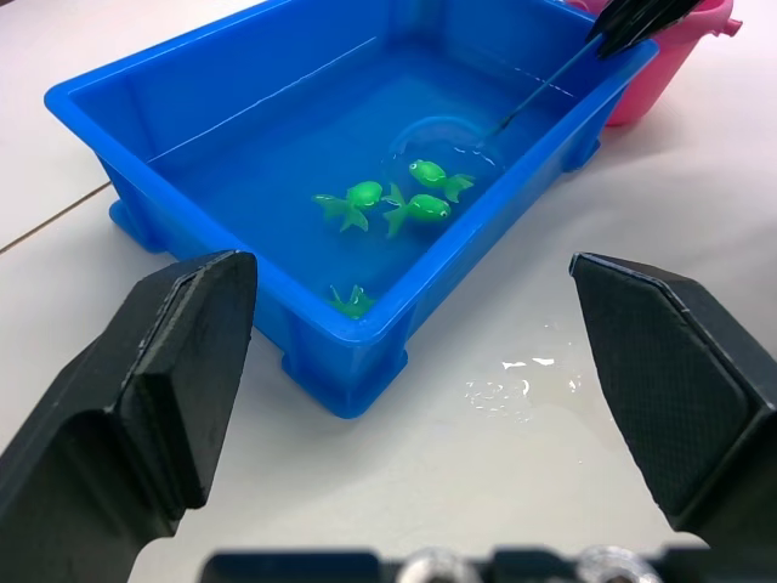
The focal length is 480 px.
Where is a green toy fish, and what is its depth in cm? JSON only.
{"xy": [427, 173], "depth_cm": 28.2}
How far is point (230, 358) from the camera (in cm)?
8.1
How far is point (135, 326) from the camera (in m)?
0.063
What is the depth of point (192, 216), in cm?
17.5
